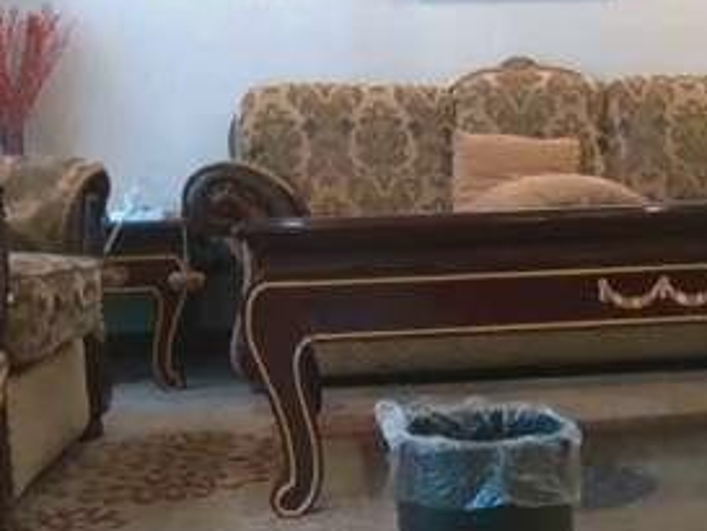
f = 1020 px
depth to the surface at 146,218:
304 centimeters
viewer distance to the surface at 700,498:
175 centimeters
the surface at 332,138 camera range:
358 centimeters
